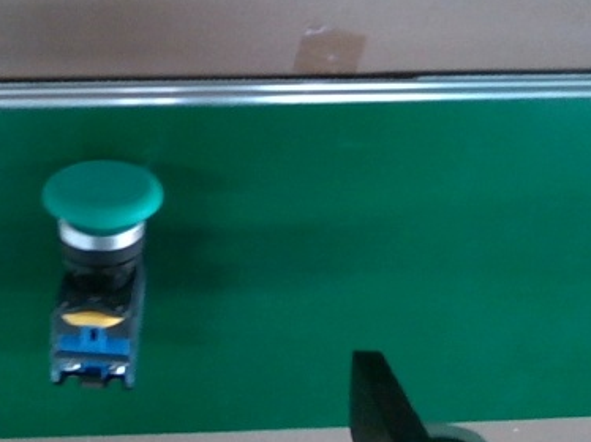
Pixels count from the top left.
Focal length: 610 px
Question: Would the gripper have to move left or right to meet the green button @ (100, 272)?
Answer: left

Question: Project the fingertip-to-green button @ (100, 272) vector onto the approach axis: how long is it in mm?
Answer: 47

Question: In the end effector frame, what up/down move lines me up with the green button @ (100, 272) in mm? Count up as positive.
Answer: 11

